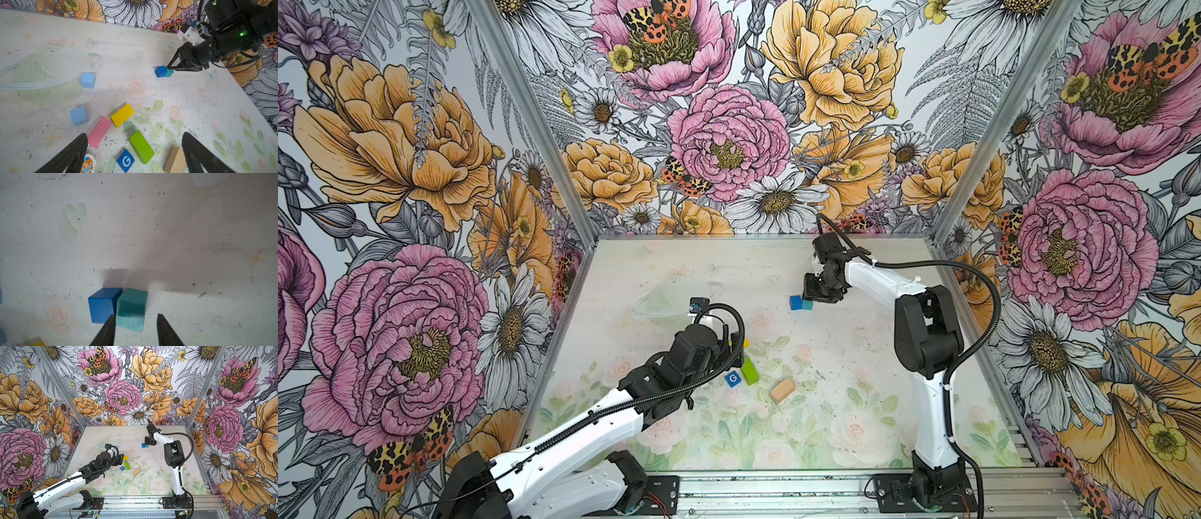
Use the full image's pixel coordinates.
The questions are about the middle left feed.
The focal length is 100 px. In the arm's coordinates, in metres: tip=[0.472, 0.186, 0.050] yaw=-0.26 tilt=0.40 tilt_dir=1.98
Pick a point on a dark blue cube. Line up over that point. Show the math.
Dark blue cube: at (102, 304)
Going straight down, the gripper lands at: (135, 317)
Offset right in the image: about -0.038 m
Offset up in the image: about 0.007 m
Image right, in the arm's axes = (cos(yaw), sin(yaw)) = (cos(-0.26), sin(-0.26)) = (0.966, -0.257)
Image up, in the arm's axes = (-sin(yaw), cos(yaw)) = (0.257, 0.966)
Move = offset right * image right + offset up * image up = -0.038 * (0.966, -0.257) + 0.007 * (0.257, 0.966) = (-0.035, 0.017) m
Goal = tip + move = (0.472, 0.186) + (-0.035, 0.017) = (0.437, 0.203) m
Distance to move = sqrt((-0.035)^2 + 0.017^2) = 0.039 m
Lined up already (within 0.02 m)? 0.039 >= 0.02, so no
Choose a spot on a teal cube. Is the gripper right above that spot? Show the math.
Teal cube: at (132, 308)
Going straight down, the gripper lands at: (135, 317)
Offset right in the image: about -0.004 m
Offset up in the image: about 0.008 m
Image right, in the arm's axes = (cos(yaw), sin(yaw)) = (cos(-0.26), sin(-0.26)) = (0.966, -0.257)
Image up, in the arm's axes = (-sin(yaw), cos(yaw)) = (0.257, 0.966)
Move = offset right * image right + offset up * image up = -0.004 * (0.966, -0.257) + 0.008 * (0.257, 0.966) = (-0.002, 0.009) m
Goal = tip + move = (0.472, 0.186) + (-0.002, 0.009) = (0.470, 0.195) m
Distance to move = sqrt((-0.002)^2 + 0.009^2) = 0.009 m
Lined up (within 0.02 m)? 0.009 < 0.02, so yes
